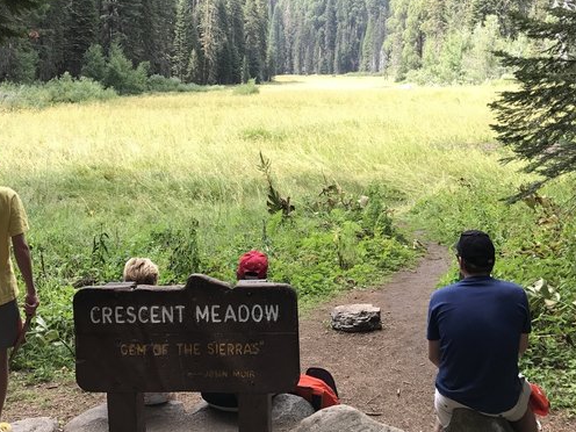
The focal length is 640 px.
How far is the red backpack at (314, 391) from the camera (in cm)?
424.6
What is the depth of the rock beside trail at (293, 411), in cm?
403.1
